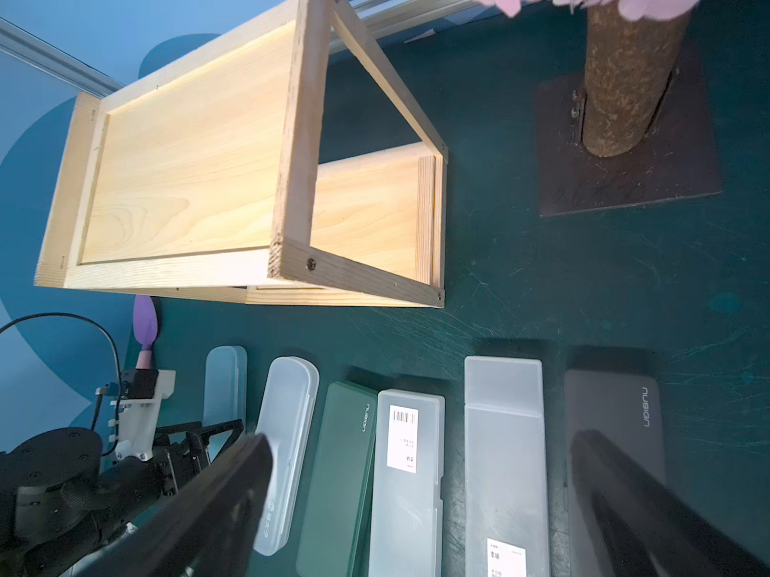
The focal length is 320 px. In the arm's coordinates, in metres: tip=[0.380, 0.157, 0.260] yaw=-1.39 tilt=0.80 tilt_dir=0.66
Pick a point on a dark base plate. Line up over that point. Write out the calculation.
Dark base plate: at (669, 169)
Spot straight below the gripper: (521, 392)
Error right in the picture ~ 0.137 m
Error up in the picture ~ 0.181 m
Picture right, in the arm's axes = (cos(yaw), sin(yaw)) = (cos(-1.39), sin(-1.39)) = (0.180, -0.984)
Picture up, in the arm's axes = (-sin(yaw), cos(yaw)) = (0.984, 0.180)
Move = error right * picture right + error up * picture up = 0.137 * (0.180, -0.984) + 0.181 * (0.984, 0.180) = (0.203, -0.102) m
Goal = tip + move = (0.380, 0.157) + (0.203, -0.102) = (0.583, 0.055) m
Length of the move = sqrt(0.203**2 + (-0.102)**2) = 0.227 m
Lined up before moving (within 0.02 m)? 0.227 >= 0.02, so no
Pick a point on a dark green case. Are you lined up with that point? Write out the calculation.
Dark green case: at (338, 506)
Spot straight below the gripper: (521, 392)
Error right in the picture ~ -0.203 m
Error up in the picture ~ -0.122 m
Picture right, in the arm's axes = (cos(yaw), sin(yaw)) = (cos(-1.39), sin(-1.39)) = (0.180, -0.984)
Picture up, in the arm's axes = (-sin(yaw), cos(yaw)) = (0.984, 0.180)
Move = error right * picture right + error up * picture up = -0.203 * (0.180, -0.984) + (-0.122) * (0.984, 0.180) = (-0.157, 0.178) m
Goal = tip + move = (0.380, 0.157) + (-0.157, 0.178) = (0.223, 0.335) m
Length of the move = sqrt((-0.157)**2 + 0.178**2) = 0.237 m
Lined up (within 0.02 m)? 0.237 >= 0.02, so no
